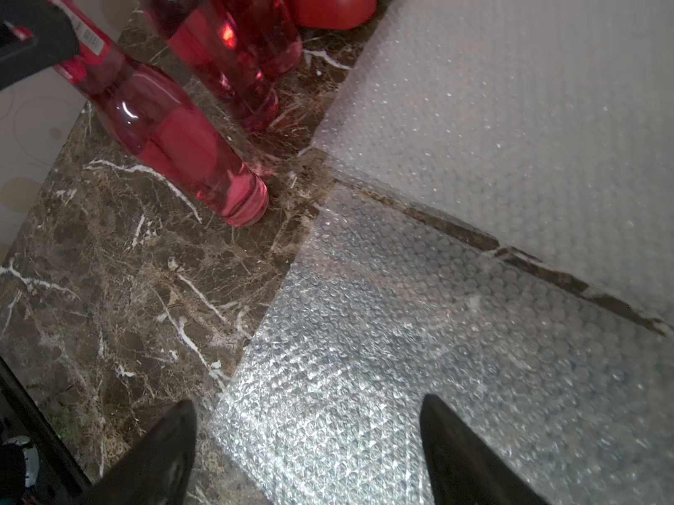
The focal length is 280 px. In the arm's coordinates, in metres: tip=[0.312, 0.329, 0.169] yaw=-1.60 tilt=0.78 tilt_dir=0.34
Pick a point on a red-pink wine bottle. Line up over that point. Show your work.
Red-pink wine bottle: at (268, 32)
Where the gripper would land: (371, 363)
Gap right in the picture ≈ -0.078 m
Gap up in the picture ≈ 0.287 m
Picture right, in the arm's axes = (cos(yaw), sin(yaw)) = (cos(-1.60), sin(-1.60)) = (-0.029, -1.000)
Picture up, in the arm's axes = (-sin(yaw), cos(yaw)) = (1.000, -0.029)
Move = gap right × picture right + gap up × picture up = -0.078 × (-0.029, -1.000) + 0.287 × (1.000, -0.029) = (0.289, 0.070) m
Target = tip + move = (0.312, 0.329) + (0.289, 0.070) = (0.601, 0.399) m
Length of the move = √(0.289² + 0.070²) = 0.297 m
Lined up to begin with (within 0.02 m)? 0.297 ≥ 0.02, so no
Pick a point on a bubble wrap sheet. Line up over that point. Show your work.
Bubble wrap sheet: at (524, 114)
Where the gripper would land: (371, 363)
Gap right in the picture ≈ 0.133 m
Gap up in the picture ≈ 0.185 m
Picture right, in the arm's axes = (cos(yaw), sin(yaw)) = (cos(-1.60), sin(-1.60)) = (-0.029, -1.000)
Picture up, in the arm's axes = (-sin(yaw), cos(yaw)) = (1.000, -0.029)
Move = gap right × picture right + gap up × picture up = 0.133 × (-0.029, -1.000) + 0.185 × (1.000, -0.029) = (0.181, -0.138) m
Target = tip + move = (0.312, 0.329) + (0.181, -0.138) = (0.493, 0.191) m
Length of the move = √(0.181² + (-0.138)²) = 0.228 m
Lined up to begin with (within 0.02 m)? 0.228 ≥ 0.02, so no
